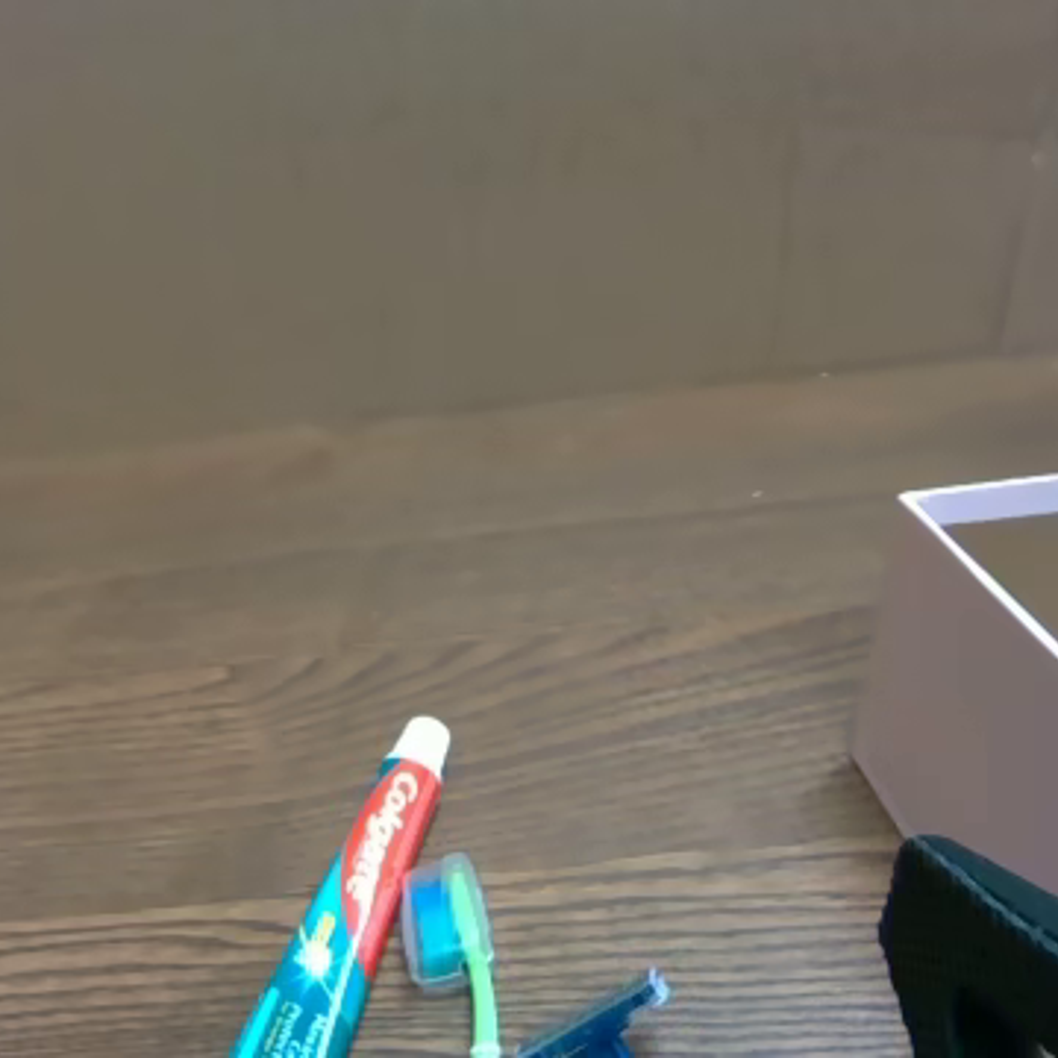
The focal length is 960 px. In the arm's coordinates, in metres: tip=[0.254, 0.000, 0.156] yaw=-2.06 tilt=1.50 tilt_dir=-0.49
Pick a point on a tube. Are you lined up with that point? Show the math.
Tube: pixel (315, 959)
Spot straight below the gripper: below the picture
Offset right in the picture: about -0.042 m
Offset up in the picture: about 0.100 m
Picture right, in the arm's axes = (cos(yaw), sin(yaw)) = (cos(-2.06), sin(-2.06)) = (-0.470, -0.883)
Picture up, in the arm's axes = (-sin(yaw), cos(yaw)) = (0.883, -0.470)
Move = offset right * picture right + offset up * picture up = -0.042 * (-0.470, -0.883) + 0.100 * (0.883, -0.470) = (0.108, -0.010) m
New position = tip + move = (0.254, 0.000) + (0.108, -0.010) = (0.362, -0.010) m
Distance to move = sqrt(0.108^2 + (-0.010)^2) = 0.108 m
Lined up (within 0.02 m)? 0.108 >= 0.02, so no
